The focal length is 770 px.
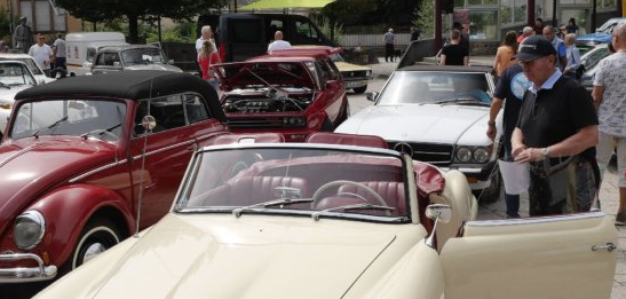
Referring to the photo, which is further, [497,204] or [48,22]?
[48,22]

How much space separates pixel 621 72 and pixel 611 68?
0.10 metres

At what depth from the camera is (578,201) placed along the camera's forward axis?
5119mm

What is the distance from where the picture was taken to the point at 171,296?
3363 millimetres

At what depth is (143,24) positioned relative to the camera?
2001 inches

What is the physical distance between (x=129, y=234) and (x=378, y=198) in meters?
2.68

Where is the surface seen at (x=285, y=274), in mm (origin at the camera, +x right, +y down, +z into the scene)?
(-126, 571, 3538)

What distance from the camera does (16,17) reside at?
53.2m

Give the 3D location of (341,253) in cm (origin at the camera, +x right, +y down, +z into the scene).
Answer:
(14, 50, 375)

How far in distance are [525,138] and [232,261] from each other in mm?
2526

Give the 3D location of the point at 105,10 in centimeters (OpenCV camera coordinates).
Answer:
(-908, -607, 3345)

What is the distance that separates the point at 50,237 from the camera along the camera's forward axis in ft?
17.6

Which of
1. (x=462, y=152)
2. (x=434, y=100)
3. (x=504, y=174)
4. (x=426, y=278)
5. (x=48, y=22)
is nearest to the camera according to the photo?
(x=426, y=278)

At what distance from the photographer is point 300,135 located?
10419 mm

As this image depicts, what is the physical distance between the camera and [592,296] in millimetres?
4038

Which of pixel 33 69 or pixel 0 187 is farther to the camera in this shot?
pixel 33 69

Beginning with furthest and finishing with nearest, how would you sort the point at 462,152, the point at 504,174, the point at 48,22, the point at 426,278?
the point at 48,22 > the point at 462,152 > the point at 504,174 > the point at 426,278

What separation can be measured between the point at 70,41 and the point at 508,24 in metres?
20.0

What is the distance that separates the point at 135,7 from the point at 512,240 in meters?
31.3

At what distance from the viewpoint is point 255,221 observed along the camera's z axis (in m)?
4.17

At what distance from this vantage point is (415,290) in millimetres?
3490

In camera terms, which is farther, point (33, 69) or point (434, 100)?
point (33, 69)

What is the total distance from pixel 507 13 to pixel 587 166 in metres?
32.0
